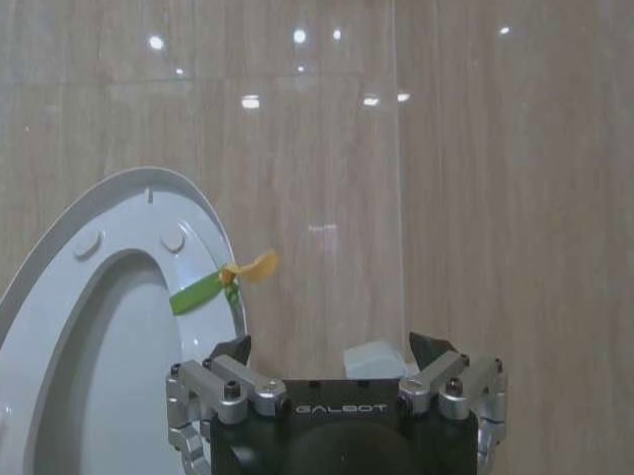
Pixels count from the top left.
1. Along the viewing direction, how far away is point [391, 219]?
About 787 mm
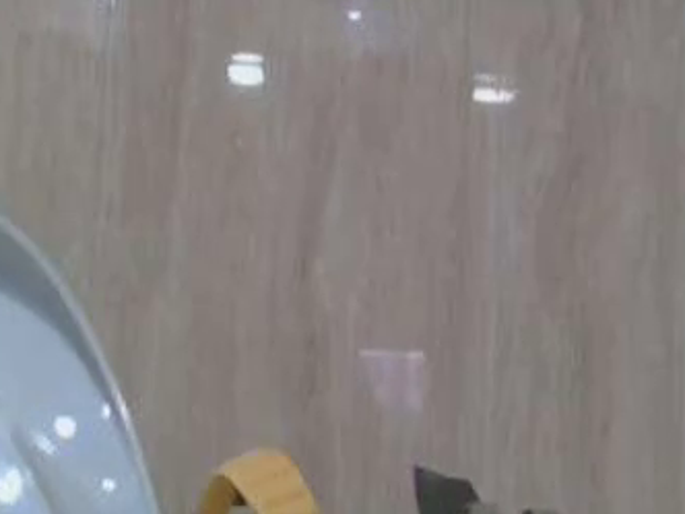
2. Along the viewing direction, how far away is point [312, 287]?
About 531 mm
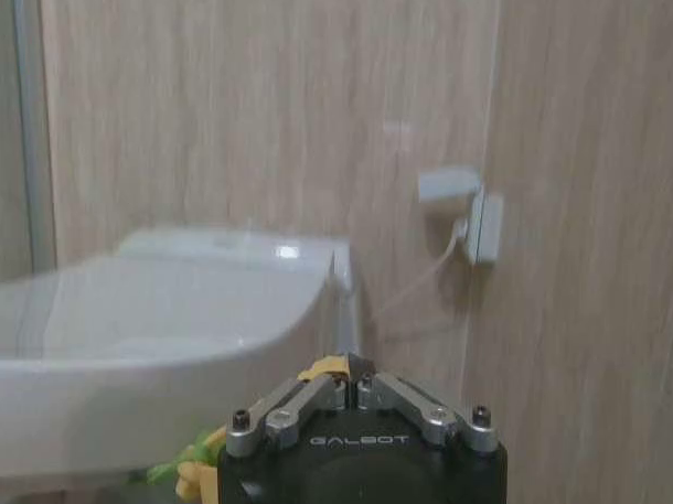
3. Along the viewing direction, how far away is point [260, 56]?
About 816 mm
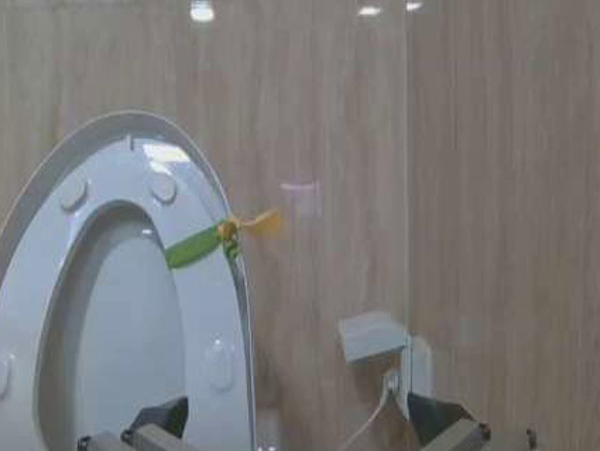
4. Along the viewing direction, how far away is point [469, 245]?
About 643 mm
